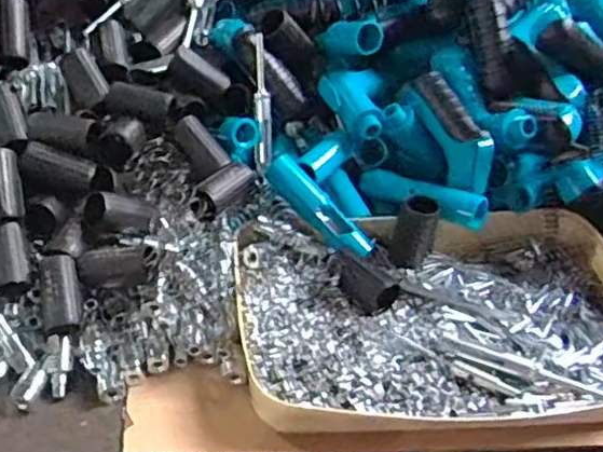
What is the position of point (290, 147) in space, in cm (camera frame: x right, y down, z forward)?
(-1.3, -7.9, 70.3)

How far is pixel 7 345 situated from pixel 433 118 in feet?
1.452

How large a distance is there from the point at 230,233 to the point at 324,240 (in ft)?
0.286

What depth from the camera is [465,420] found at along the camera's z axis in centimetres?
51.0

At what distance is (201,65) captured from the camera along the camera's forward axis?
27.22 inches

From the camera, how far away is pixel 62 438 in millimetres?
506

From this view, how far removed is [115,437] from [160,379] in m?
0.062

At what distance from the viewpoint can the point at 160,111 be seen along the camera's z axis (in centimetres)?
65.1

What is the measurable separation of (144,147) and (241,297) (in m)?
0.180

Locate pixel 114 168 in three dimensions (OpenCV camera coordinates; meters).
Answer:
(-0.170, -0.052, 0.603)

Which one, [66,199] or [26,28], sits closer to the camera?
[66,199]

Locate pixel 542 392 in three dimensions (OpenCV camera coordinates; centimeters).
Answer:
(18.4, 12.9, 53.5)

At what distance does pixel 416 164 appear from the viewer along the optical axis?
2.256ft

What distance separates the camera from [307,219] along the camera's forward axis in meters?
0.637

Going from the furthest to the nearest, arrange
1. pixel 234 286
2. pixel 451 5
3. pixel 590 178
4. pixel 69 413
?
1. pixel 451 5
2. pixel 590 178
3. pixel 234 286
4. pixel 69 413

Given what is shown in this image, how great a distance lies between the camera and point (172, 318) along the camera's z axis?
1.867ft

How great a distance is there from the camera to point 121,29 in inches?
27.71

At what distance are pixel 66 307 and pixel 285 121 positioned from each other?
11.81 inches

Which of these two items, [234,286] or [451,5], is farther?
[451,5]

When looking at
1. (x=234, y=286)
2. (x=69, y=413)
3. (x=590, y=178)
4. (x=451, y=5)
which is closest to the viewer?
(x=69, y=413)

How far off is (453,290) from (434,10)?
0.946ft

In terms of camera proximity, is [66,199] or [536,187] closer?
[66,199]

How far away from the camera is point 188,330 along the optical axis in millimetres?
562
